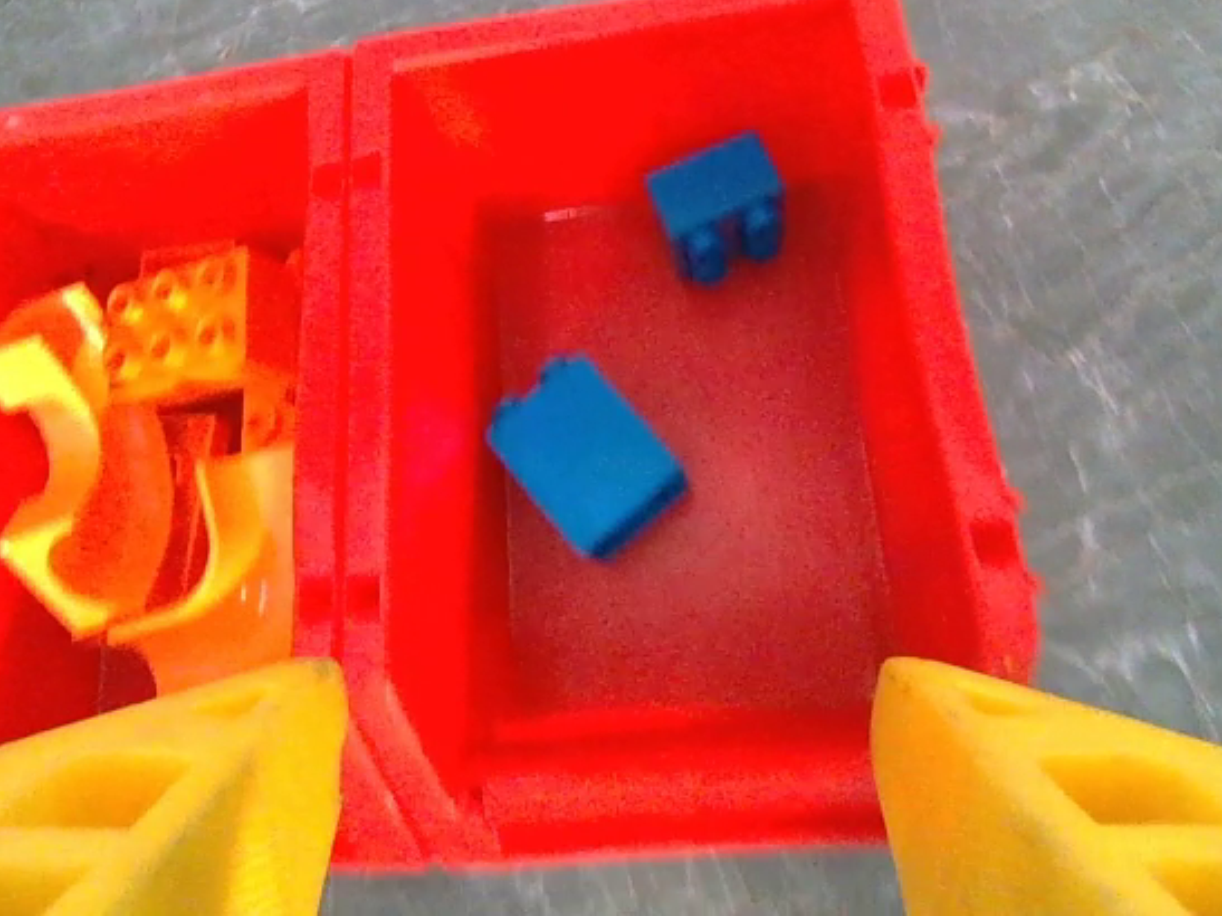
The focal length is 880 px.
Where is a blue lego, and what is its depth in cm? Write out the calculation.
Pixel: (590, 463)
Edge pixels: (533, 499), (635, 411)
Size in the image = √((635 − 533)² + (499 − 411)²) = 135 px
True size ≈ 3.2 cm
Depth = focal length × true size / size in the image = 880 × 3.2 / 135 = 20.9 cm
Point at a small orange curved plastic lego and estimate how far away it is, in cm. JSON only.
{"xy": [228, 626], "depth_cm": 20.9}
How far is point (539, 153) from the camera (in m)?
0.23
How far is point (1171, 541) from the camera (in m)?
0.21
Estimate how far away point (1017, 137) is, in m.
0.25
